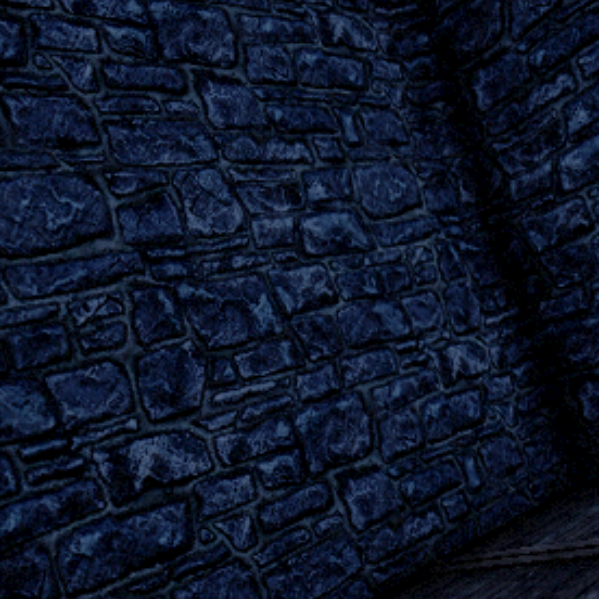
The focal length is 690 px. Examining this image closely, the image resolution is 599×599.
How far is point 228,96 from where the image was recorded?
6.43m

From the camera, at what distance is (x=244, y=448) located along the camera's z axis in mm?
5113

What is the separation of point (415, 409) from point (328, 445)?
45.0 inches

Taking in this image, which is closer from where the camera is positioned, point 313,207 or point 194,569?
point 194,569

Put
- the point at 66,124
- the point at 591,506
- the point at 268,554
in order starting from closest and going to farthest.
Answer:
the point at 268,554
the point at 66,124
the point at 591,506

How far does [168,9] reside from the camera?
6.39m

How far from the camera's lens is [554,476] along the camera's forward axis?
23.7ft

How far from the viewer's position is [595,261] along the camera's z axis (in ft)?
24.2

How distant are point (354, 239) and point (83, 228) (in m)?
2.60

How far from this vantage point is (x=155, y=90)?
5965mm

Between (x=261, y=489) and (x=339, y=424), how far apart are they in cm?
100

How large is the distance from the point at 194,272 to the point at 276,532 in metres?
2.09

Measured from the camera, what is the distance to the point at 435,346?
22.4 feet

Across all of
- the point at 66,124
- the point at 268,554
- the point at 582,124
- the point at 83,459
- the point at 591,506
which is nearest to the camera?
the point at 83,459

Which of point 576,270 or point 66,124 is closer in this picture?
point 66,124

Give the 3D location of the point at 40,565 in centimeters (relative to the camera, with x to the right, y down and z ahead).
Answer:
(-157, 160, 395)

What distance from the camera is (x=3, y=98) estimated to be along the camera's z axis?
5.13 metres

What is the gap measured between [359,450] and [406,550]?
96 cm

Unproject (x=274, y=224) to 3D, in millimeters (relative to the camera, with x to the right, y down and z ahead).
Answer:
(-213, -577, 6180)

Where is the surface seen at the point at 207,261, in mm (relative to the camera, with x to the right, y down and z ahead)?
(-720, -247, 5603)

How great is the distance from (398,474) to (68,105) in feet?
12.7

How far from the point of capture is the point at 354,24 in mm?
7908

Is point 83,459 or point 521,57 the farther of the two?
point 521,57
